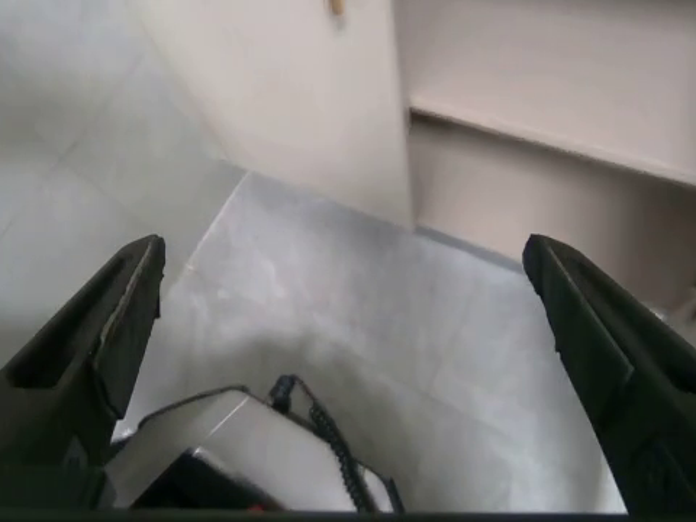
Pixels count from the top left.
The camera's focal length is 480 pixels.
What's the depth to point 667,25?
54.7 cm
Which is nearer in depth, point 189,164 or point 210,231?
Point 189,164
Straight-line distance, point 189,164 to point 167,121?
10.3 cm
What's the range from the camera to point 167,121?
74.4 cm
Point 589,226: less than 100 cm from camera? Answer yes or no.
Yes
